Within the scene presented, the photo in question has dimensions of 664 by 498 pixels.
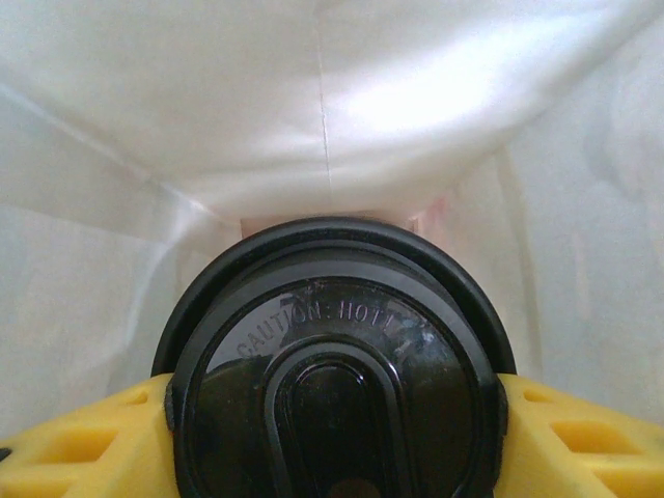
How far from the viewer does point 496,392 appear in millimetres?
83

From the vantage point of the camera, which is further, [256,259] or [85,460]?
[256,259]

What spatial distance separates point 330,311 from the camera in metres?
0.086

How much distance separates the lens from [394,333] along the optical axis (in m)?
0.085

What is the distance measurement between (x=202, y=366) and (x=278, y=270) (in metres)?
0.024

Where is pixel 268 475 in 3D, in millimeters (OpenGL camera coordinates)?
(-13, -46, -82)

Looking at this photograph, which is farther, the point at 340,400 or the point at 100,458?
the point at 340,400

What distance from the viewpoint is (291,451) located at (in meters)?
0.083

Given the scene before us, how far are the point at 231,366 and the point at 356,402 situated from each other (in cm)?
2.7

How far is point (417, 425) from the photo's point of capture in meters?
0.083

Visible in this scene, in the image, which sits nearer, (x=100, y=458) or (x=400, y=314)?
(x=100, y=458)

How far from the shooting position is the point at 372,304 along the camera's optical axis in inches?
3.37

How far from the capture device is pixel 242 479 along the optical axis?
81 mm

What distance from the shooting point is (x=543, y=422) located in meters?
0.071

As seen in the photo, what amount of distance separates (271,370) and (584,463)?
0.055m

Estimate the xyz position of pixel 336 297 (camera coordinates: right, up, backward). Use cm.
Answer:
(0.1, -1.0, -8.6)

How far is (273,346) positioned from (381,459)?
3.2 cm

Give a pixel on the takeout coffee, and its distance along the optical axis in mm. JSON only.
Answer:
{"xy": [334, 342], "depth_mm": 83}
